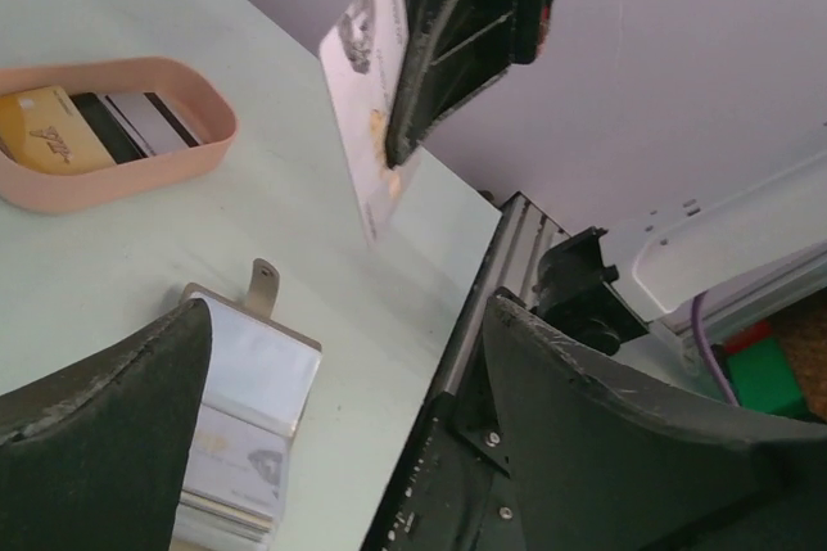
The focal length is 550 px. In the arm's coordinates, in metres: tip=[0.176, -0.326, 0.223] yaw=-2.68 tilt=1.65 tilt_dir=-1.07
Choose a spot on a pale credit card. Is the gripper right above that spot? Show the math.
Pale credit card: at (362, 46)
Going straight down, the gripper lands at: (140, 535)
Gap right in the picture ≈ -0.019 m (measured parallel to the ground, though from here the point appears right of the landing spot)
Gap up in the picture ≈ 0.059 m
Picture right, in the arm's axes = (cos(yaw), sin(yaw)) = (cos(-2.68), sin(-2.68)) = (-0.895, -0.445)
Picture up, in the arm's axes = (-sin(yaw), cos(yaw)) = (0.445, -0.895)
Move = gap right × picture right + gap up × picture up = -0.019 × (-0.895, -0.445) + 0.059 × (0.445, -0.895) = (0.043, -0.044) m
Target = tip + move = (0.176, -0.326) + (0.043, -0.044) = (0.219, -0.370) m
Length of the move = √(0.043² + (-0.044)²) = 0.062 m
Lined up (within 0.02 m)? 0.062 ≥ 0.02, so no
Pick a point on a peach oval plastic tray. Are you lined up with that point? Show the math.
Peach oval plastic tray: at (41, 192)
Going straight down, the gripper lands at: (140, 535)
Gap right in the picture ≈ -0.114 m
Gap up in the picture ≈ 0.170 m
Picture right, in the arm's axes = (cos(yaw), sin(yaw)) = (cos(-2.68), sin(-2.68)) = (-0.895, -0.445)
Picture up, in the arm's axes = (-sin(yaw), cos(yaw)) = (0.445, -0.895)
Move = gap right × picture right + gap up × picture up = -0.114 × (-0.895, -0.445) + 0.170 × (0.445, -0.895) = (0.178, -0.101) m
Target = tip + move = (0.176, -0.326) + (0.178, -0.101) = (0.354, -0.427) m
Length of the move = √(0.178² + (-0.101)²) = 0.205 m
Lined up (within 0.02 m)? 0.205 ≥ 0.02, so no
